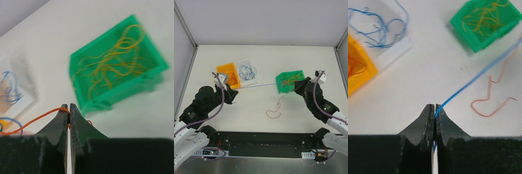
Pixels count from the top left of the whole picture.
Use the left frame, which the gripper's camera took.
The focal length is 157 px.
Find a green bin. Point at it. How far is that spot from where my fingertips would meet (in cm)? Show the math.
Where the fingertips would meet: pixel (69, 107), depth ~ 14.9 cm
Green bin: pixel (123, 89), depth ~ 24.6 cm
Ahead = object depth - fingertip depth = 24.6 - 14.9 = 9.7 cm
Right of the fingertips ~ 8.5 cm
Down from the fingertips ~ -1.7 cm
Total distance = sqrt(ahead**2 + right**2 + down**2) = sqrt(9.7**2 + 8.5**2 + (-1.7)**2) = 13.0 cm
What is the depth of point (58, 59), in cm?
45.9
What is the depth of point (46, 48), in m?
0.505
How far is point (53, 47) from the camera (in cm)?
48.4
